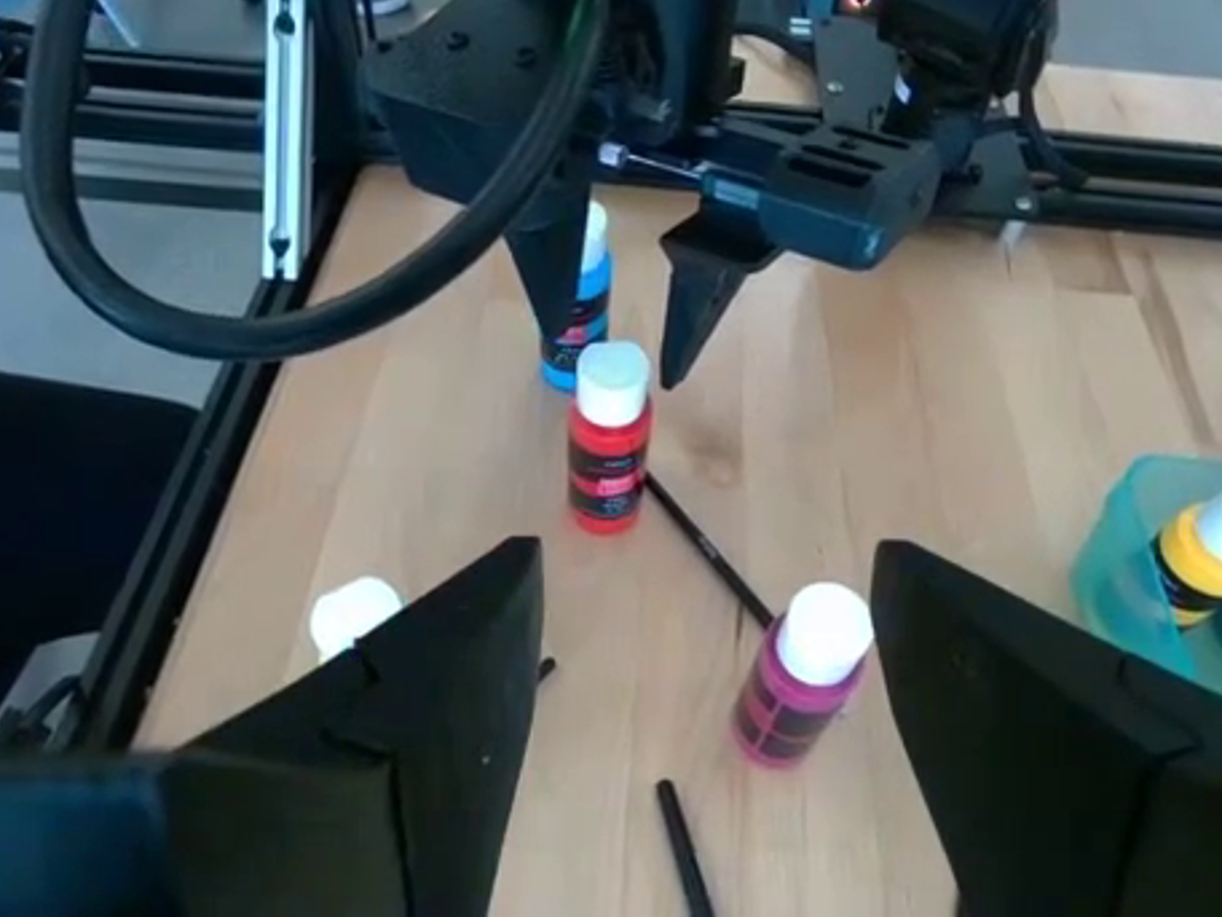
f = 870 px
Q1. How wide is the white cap at (829, 620), for grasping purposes?
A1. Around 1.0 inches

